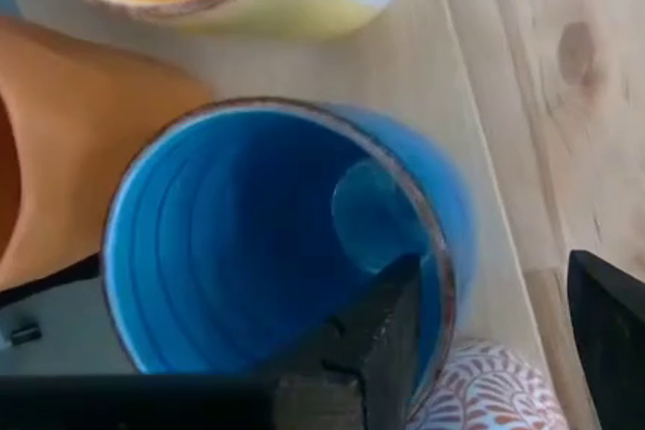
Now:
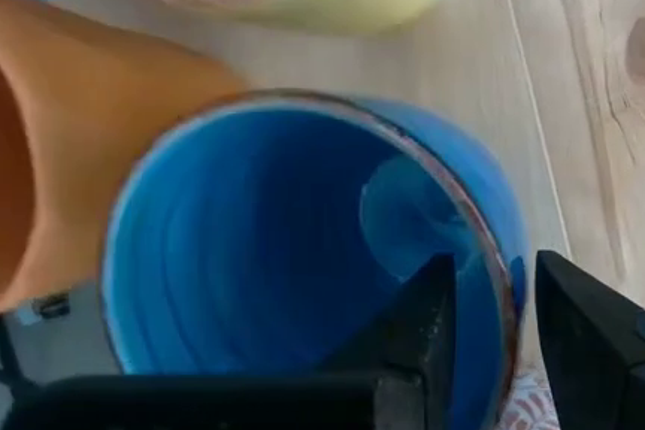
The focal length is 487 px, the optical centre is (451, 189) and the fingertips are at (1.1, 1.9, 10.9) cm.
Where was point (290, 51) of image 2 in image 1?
[252, 60]
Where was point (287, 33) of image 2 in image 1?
[247, 43]
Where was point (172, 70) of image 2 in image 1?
[142, 81]
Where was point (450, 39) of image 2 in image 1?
[393, 44]
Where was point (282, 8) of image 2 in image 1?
[239, 21]
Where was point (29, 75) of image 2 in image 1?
[14, 85]
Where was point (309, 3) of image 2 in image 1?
[258, 16]
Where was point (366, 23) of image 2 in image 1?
[319, 31]
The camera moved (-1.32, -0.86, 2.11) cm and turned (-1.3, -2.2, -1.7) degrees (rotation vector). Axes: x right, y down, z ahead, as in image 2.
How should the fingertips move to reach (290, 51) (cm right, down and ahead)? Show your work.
Match in image 1: (252, 60)
Lens distortion: small
With the camera's turn undone = (252, 60) rotated by (1.3, 2.2, 1.7) degrees = (276, 45)
Shift in x = 276 - 290 = -14 px
Pixels from centre = 276 - 451 = -175 px
Depth = (focal length * move right - pixels from centre * move ahead) / shift = (487 * (-1.32) - (-175) * 2.11) / (-14) = (-642.84 - (-369.25)) / (-14) = -273.59 / (-14) = 19.5 cm
Right of the camera = (x - centre x) * depth / focal length = (290 - 451) * 19.5 / 487 = -6.4 cm
Down from the camera = (y - centre y) * depth / focal length = (51 - 189) * 19.5 / 487 = -5.5 cm
Offset = (right, down, depth) - fingertips = (-6.4, -5.5, 19.5) - (1.1, 1.9, 10.9) = (-7.5, -7.4, 8.6) cm
Between the fingers? no
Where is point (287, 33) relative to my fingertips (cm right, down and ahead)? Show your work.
Match in image 1: (247, 43)
Lens distortion: small, but the point shifts too little to triangulate reliably
Depth by eye ≈ 19.2 cm
Right of the camera = (x - centre x) * depth / focal length = (287 - 451) * 19.2 / 487 = -6.5 cm
Down from the camera = (y - centre y) * depth / focal length = (33 - 189) * 19.2 / 487 = -6.2 cm
Offset = (right, down, depth) - fingertips = (-6.5, -6.2, 19.2) - (1.1, 1.9, 10.9) = (-7.6, -8.1, 8.3) cm
Between the fingers? no
